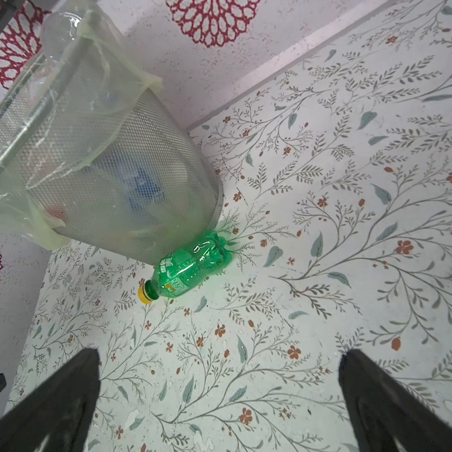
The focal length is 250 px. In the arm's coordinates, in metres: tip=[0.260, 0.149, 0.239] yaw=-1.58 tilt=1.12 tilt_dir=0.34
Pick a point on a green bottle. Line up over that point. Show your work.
Green bottle: pixel (200, 259)
Spot straight below the gripper: (351, 380)
Error right in the picture ≈ -0.156 m
Error up in the picture ≈ 0.138 m
Picture right, in the arm's axes = (cos(yaw), sin(yaw)) = (cos(-1.58), sin(-1.58)) = (-0.009, -1.000)
Picture up, in the arm's axes = (-sin(yaw), cos(yaw)) = (1.000, -0.009)
Move = error right × picture right + error up × picture up = -0.156 × (-0.009, -1.000) + 0.138 × (1.000, -0.009) = (0.139, 0.155) m
Goal = tip + move = (0.260, 0.149) + (0.139, 0.155) = (0.399, 0.304) m
Distance to move = √(0.139² + 0.155²) = 0.208 m
Lined up before moving (within 0.02 m)? 0.208 ≥ 0.02, so no
